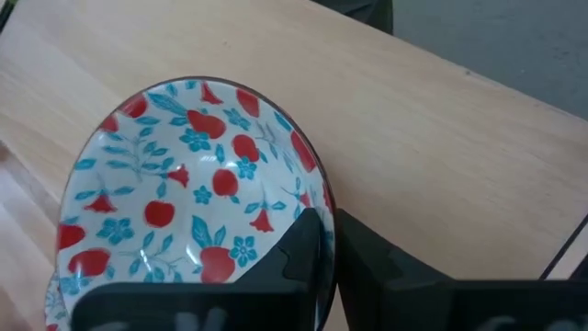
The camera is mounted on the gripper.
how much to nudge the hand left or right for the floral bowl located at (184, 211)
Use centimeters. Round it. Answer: For the floral bowl located at (184, 211): 6 cm left.
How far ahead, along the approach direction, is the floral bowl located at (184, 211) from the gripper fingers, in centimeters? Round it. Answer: I'd say 3 cm.
